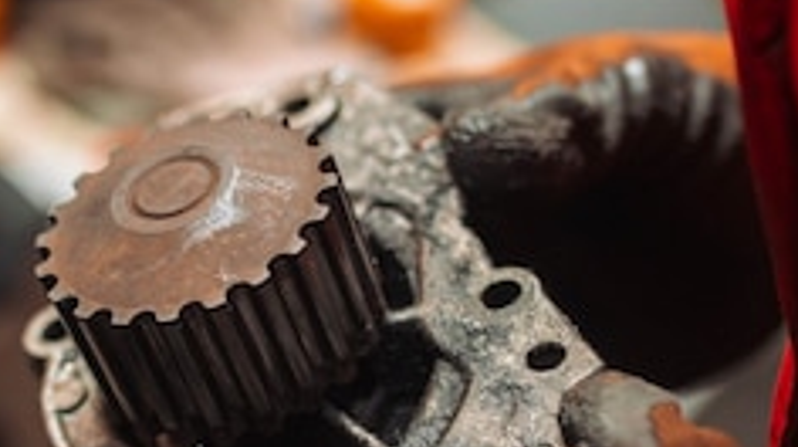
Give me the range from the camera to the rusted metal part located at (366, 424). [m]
Estimated at 0.51 meters.
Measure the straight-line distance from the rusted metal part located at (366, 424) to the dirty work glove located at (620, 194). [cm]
10 centimeters
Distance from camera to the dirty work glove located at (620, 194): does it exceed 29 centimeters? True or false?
true
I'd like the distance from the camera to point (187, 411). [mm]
I'd say 498 millimeters.
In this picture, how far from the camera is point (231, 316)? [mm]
It's roughly 480 millimeters from the lens.
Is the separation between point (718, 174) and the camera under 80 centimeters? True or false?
true
